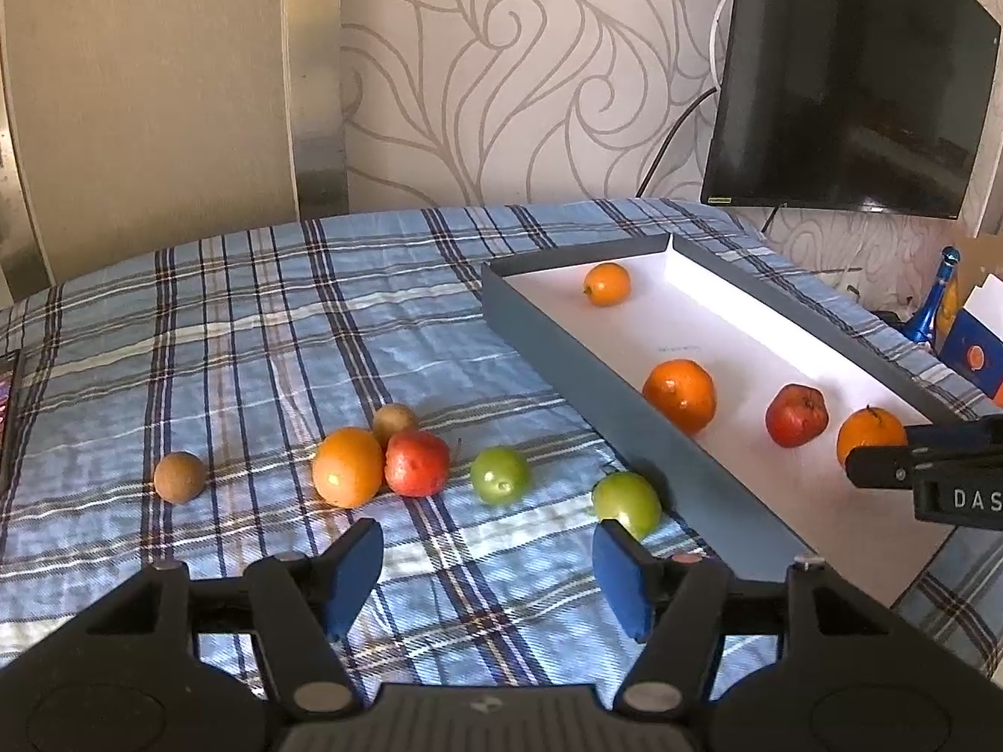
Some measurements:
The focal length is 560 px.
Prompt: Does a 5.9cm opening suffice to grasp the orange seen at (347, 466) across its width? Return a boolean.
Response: true

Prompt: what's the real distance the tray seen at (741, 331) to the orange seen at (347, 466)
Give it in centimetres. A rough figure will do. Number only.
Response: 29

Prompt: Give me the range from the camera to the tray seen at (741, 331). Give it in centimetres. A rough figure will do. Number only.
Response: 37

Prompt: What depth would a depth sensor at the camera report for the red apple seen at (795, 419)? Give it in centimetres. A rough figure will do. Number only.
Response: 26

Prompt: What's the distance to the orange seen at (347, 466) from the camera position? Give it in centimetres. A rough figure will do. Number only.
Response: 23

